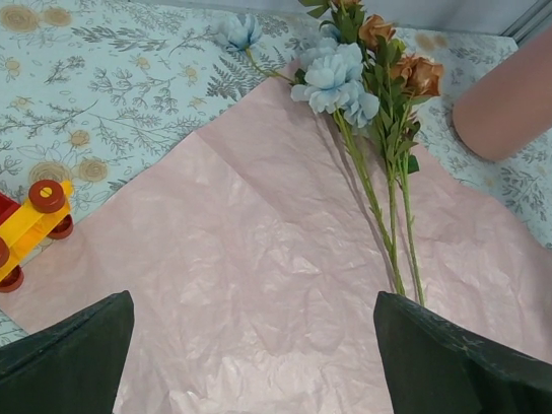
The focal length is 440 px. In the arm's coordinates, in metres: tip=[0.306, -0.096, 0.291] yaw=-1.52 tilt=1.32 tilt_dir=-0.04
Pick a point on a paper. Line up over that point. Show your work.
Paper: pixel (232, 238)
Going straight down, the gripper lands at: (151, 391)
Offset right in the image ≈ 0.068 m
Offset up in the image ≈ 0.160 m
Image right, in the arm's axes = (cos(yaw), sin(yaw)) = (cos(-1.52), sin(-1.52)) = (0.051, -0.999)
Image up, in the arm's axes = (-sin(yaw), cos(yaw)) = (0.999, 0.051)
Move = offset right × image right + offset up × image up = 0.068 × (0.051, -0.999) + 0.160 × (0.999, 0.051) = (0.163, -0.060) m
Target = tip + move = (0.306, -0.096) + (0.163, -0.060) = (0.469, -0.156) m
Distance to move = √(0.163² + (-0.060)²) = 0.174 m
Lined up before the move (within 0.02 m)? 0.174 ≥ 0.02, so no
